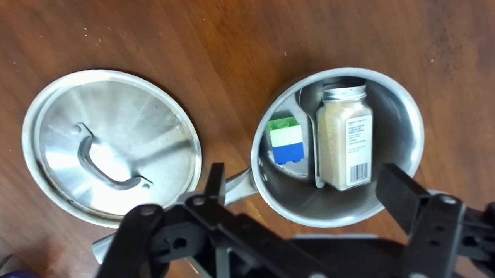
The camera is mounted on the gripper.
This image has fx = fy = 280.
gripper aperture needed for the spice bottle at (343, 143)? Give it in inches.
2.1 in
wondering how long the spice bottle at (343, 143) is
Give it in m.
0.102 m
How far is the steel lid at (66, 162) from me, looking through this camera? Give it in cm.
32.8 cm
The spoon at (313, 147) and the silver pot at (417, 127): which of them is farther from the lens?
the spoon
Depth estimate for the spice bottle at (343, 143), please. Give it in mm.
274 mm
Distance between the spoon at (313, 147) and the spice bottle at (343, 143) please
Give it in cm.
4.3 cm
